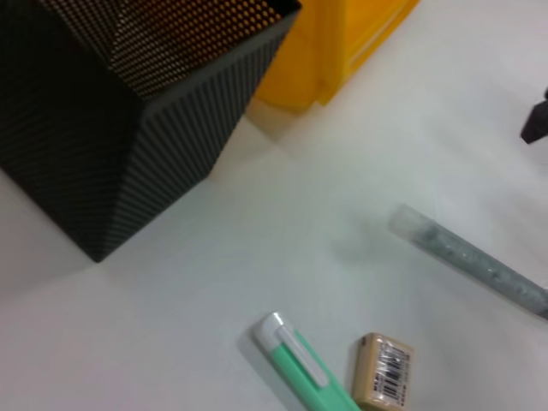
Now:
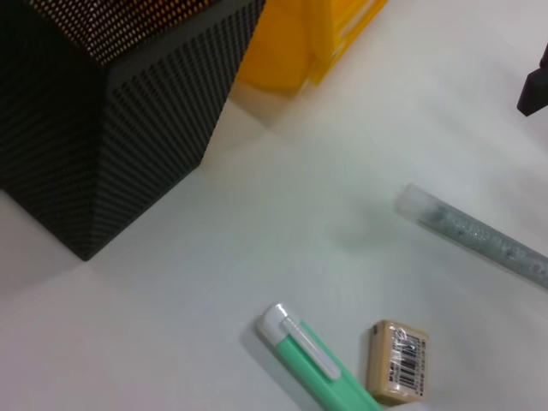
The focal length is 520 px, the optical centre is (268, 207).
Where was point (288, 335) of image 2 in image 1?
[282, 342]
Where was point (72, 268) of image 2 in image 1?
[83, 269]
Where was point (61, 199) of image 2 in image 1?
[81, 205]
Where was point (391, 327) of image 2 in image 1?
[379, 340]
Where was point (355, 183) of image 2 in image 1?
[354, 200]
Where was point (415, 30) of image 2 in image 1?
[420, 54]
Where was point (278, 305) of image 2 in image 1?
[275, 313]
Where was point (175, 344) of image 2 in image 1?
[177, 345]
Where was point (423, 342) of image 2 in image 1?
[408, 355]
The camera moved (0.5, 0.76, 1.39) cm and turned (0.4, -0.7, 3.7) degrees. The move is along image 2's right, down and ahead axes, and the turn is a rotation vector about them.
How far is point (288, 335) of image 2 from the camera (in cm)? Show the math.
Same point in image 1: (282, 342)
Lens distortion: small
With the camera's turn undone = (282, 342) rotated by (-0.4, 0.7, -3.7) degrees = (297, 345)
Disparity in y = 345 - 335 = 10 px
Pixels from centre = 345 - 207 = 138 px
Depth = (focal length × move down - pixels from centre × move ahead) / disparity = (520 × 0.76 - 138 × 1.39) / 10 = (395.2 - 191.82) / 10 = 203.38 / 10 = 20.3 cm
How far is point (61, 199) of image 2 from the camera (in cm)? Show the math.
Same point in image 1: (81, 205)
Lens distortion: small
With the camera's turn undone = (81, 205) rotated by (-0.4, 0.7, -3.7) degrees = (89, 220)
Disparity in x = 89 - 61 = 28 px
Pixels from centre = 89 - 268 = -179 px
Depth = (focal length × move right - pixels from centre × move ahead) / disparity = (520 × 0.5 - (-179) × 1.39) / 28 = (260 - (-248.81)) / 28 = 508.81 / 28 = 18.2 cm
